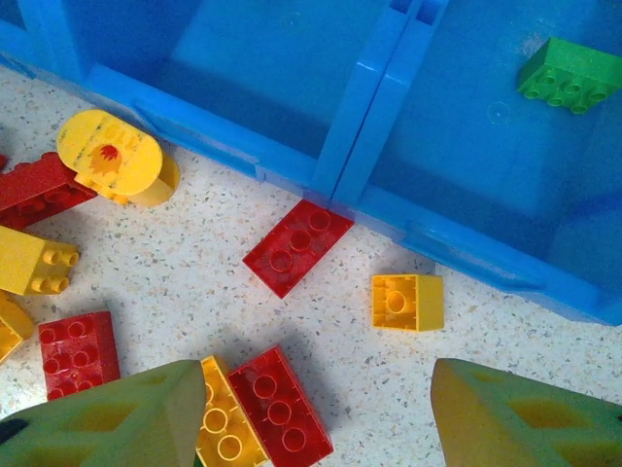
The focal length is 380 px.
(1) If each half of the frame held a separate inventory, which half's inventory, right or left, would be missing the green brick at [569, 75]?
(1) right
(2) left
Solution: (2)
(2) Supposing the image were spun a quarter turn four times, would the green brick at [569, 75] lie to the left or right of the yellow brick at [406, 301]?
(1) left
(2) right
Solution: (2)
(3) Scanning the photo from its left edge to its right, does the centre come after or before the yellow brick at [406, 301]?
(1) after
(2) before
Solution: (2)
